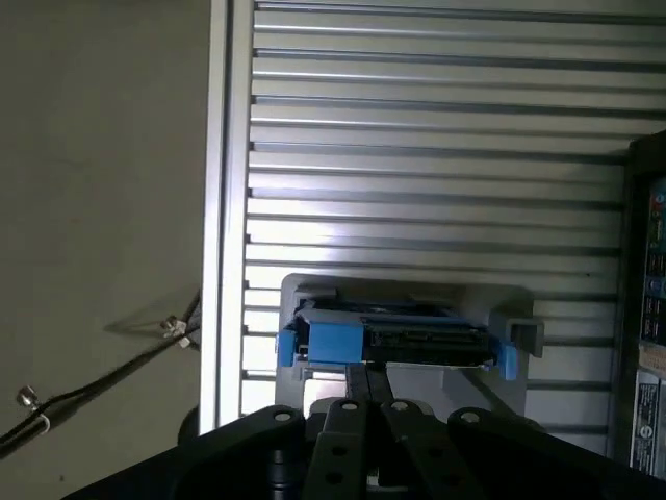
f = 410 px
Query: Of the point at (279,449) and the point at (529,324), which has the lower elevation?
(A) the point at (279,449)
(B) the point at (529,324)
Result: B
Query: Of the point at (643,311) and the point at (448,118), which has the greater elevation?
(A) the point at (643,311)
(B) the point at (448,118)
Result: A
